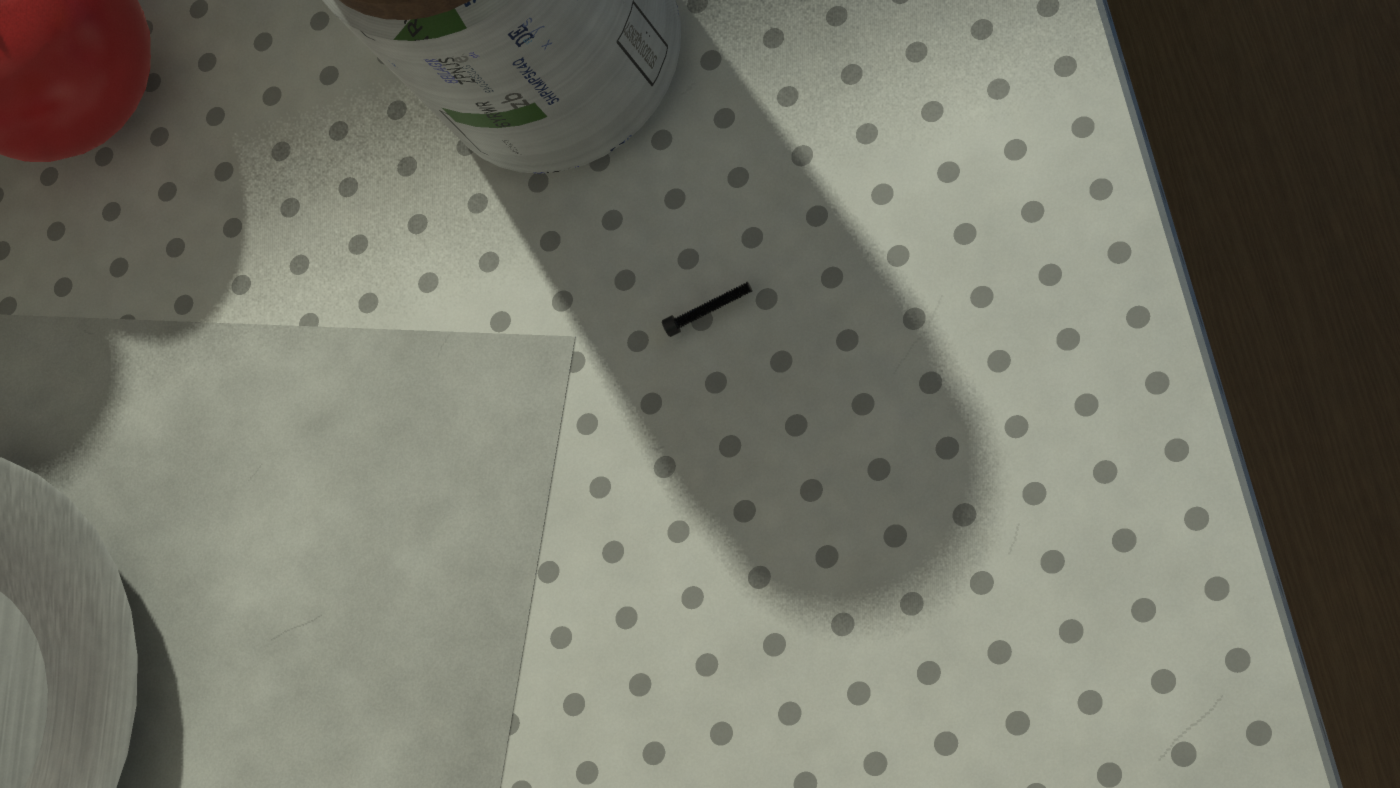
Q1. Give an estimate of the distance between the bolt at (x=704, y=309) and pixel (x=175, y=247).
A1. Approx. 0.201 m

Q2. So how far away from us is pixel (x=606, y=130) in this picture?
A2. Approx. 0.906 m

Q3. Looking at this photo, what's the depth of the bolt at (x=704, y=309)?
A3. Approx. 0.890 m

